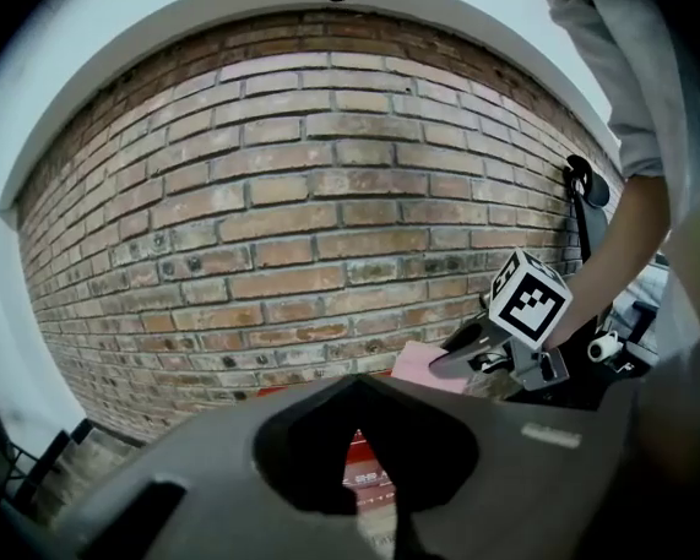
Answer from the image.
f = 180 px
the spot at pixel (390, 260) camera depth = 38.1 centimeters
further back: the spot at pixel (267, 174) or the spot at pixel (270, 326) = The spot at pixel (270, 326)
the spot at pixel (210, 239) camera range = 31.6 centimeters
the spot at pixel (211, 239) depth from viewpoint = 31.6 centimeters
